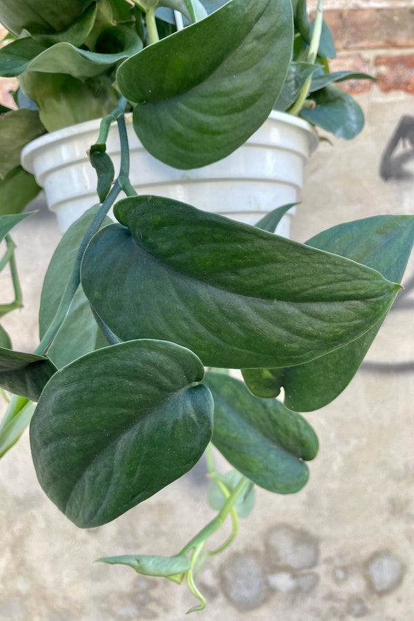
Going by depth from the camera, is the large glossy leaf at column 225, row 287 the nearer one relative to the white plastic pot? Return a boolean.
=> True
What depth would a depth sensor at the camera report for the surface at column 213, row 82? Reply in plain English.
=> The camera's distance to the surface at column 213, row 82 comes out to 40.8 centimetres.
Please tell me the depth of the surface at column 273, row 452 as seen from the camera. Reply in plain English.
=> The scene depth at the surface at column 273, row 452 is 48.7 centimetres.
